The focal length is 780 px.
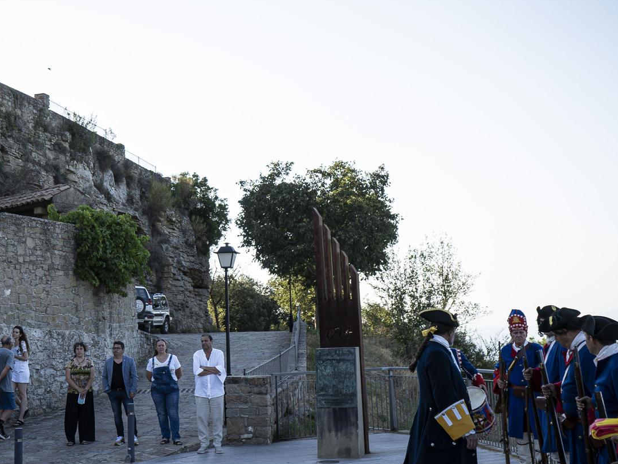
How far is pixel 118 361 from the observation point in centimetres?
1213

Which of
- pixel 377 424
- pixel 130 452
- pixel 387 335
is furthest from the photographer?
pixel 387 335

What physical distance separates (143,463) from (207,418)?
143cm

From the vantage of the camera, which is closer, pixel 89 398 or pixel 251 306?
pixel 89 398

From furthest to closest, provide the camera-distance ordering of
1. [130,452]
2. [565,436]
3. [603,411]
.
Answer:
[130,452] → [565,436] → [603,411]

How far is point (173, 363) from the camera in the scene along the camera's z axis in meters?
12.1

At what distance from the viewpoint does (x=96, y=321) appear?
59.4 feet

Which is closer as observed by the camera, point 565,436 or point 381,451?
point 565,436

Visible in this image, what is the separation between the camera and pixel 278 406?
13884 mm

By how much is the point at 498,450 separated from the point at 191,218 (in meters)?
28.4

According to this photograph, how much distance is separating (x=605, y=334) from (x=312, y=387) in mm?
11972

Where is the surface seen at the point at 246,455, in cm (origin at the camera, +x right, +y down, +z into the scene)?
(-91, 317, 1124)

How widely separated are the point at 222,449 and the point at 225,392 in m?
1.06

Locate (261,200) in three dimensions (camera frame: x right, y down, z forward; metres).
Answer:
(-2.26, -1.49, 37.17)

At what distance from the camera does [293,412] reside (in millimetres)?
15441

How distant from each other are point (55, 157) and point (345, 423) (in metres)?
22.5

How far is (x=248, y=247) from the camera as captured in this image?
1487 inches

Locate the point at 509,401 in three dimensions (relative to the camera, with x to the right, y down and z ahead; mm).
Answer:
(1939, 1656, 8068)

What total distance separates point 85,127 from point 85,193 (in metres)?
3.53

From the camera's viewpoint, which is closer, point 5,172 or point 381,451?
point 381,451

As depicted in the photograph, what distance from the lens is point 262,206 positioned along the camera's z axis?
37055mm

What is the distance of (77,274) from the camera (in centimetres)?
1745

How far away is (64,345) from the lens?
16812mm
